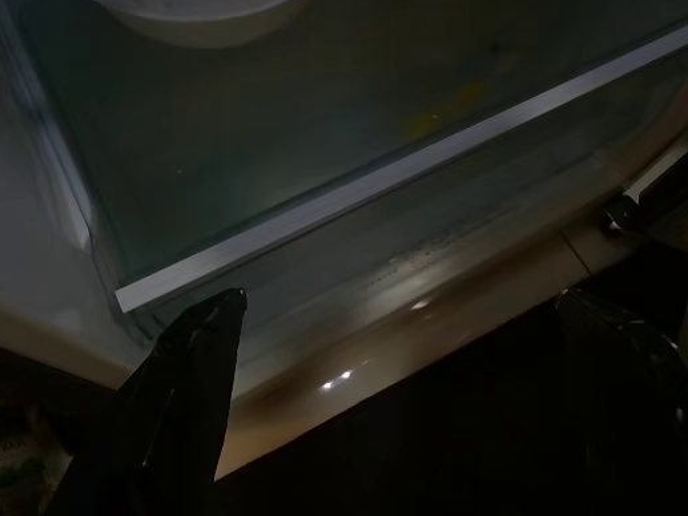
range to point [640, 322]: 8.4 centimeters
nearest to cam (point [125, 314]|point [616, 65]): point [125, 314]
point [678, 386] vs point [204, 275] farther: point [204, 275]
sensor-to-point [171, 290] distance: 23.4 centimeters
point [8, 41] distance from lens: 25.1 centimeters
